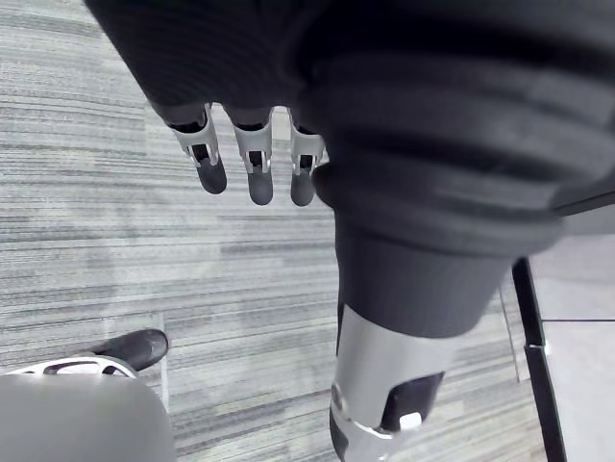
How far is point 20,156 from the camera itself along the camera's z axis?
1.770 ft

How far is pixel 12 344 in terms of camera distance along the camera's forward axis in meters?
0.48

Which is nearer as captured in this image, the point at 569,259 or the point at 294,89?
the point at 294,89

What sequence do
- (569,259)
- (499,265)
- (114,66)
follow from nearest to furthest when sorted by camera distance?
(499,265) < (114,66) < (569,259)

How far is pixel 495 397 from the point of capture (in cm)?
86.4

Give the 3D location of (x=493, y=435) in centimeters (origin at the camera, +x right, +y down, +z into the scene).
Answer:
(52.2, 56.4, 83.3)

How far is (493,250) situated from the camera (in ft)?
0.18

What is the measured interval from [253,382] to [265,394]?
0.04m

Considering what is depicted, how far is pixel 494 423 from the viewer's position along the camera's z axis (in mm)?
842

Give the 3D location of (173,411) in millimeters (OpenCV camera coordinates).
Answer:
(-266, 323, 549)

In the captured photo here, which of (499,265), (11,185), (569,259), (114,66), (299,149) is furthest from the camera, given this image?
(569,259)

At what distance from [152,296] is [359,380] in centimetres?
60.7

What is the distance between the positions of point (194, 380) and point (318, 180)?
63.2cm

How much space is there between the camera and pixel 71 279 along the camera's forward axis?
0.53 m

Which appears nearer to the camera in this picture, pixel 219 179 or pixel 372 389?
pixel 372 389

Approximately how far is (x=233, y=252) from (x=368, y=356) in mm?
617

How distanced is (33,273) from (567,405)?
1344 millimetres

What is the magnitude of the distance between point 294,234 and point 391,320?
2.168 feet

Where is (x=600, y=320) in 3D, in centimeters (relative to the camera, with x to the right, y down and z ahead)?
(75.9, 21.1, 75.3)

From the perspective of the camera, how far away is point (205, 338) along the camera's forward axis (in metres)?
0.59

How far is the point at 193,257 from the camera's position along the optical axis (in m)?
0.62

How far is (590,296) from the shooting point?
2.522ft

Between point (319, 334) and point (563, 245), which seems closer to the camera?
point (319, 334)
